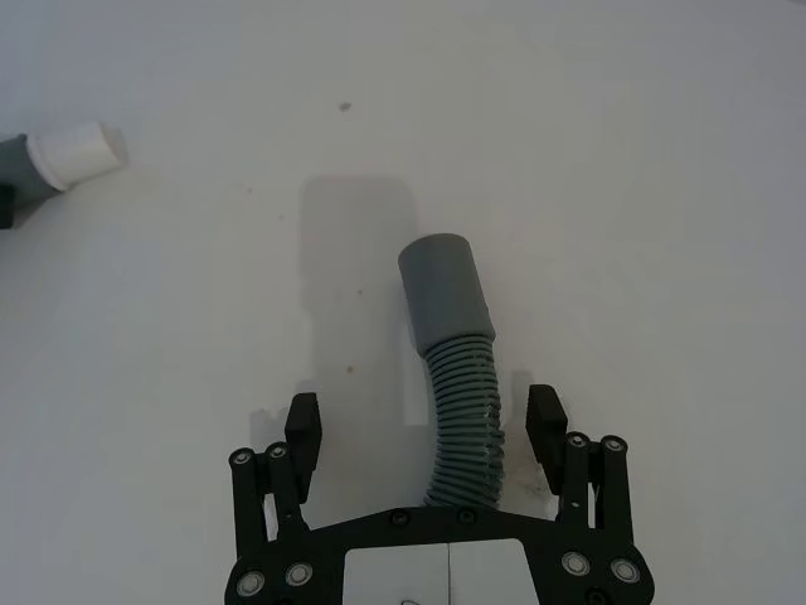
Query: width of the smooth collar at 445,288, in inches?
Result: ~1.1 inches
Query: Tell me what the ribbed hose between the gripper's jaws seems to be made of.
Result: It seems to be made of flexible plastic.
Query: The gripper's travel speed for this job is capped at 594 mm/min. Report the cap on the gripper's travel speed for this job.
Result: The travel speed is capped at 594 mm/min.
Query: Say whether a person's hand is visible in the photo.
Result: No, there's no hand in view.
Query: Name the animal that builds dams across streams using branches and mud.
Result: The beaver
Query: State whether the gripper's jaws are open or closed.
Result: The gripper's jaws are open.
